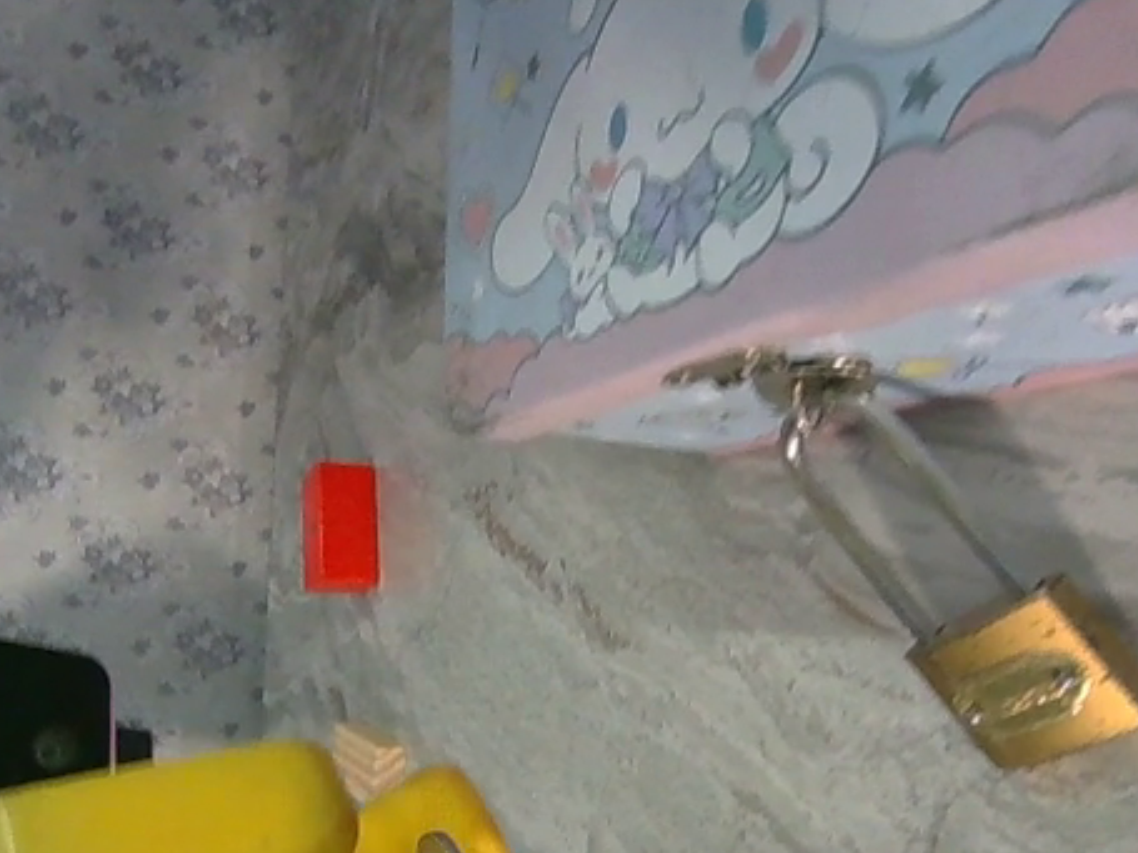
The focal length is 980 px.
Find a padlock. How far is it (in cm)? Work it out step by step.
Location: (1036, 674)
Opposite edges: (793, 391), (1096, 744)
Apparent size = √((1096 - 793)² + (744 - 391)²) = 465 px
Real size ≈ 7.4 cm
Distance = focal length × real size / apparent size = 980 × 7.4 / 465 = 15.6 cm
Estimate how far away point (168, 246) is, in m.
0.689
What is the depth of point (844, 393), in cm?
16.7
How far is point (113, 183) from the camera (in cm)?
67.3
